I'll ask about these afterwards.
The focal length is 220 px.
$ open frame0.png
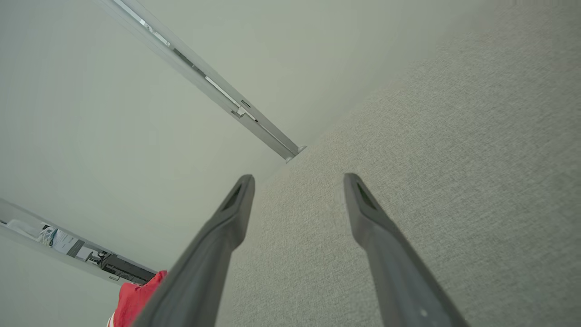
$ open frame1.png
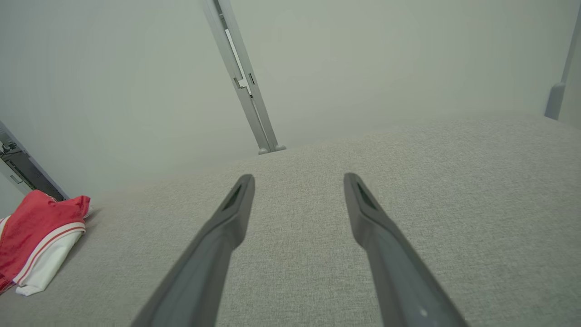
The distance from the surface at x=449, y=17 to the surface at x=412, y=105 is 256 mm.
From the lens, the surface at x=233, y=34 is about 651 mm away.
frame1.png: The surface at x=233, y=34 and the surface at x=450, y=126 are 605 mm apart.
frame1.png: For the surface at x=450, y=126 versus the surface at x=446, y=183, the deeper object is the surface at x=450, y=126.
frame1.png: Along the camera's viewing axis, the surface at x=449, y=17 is 592 mm out.
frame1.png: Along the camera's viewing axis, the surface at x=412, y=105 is 722 mm out.
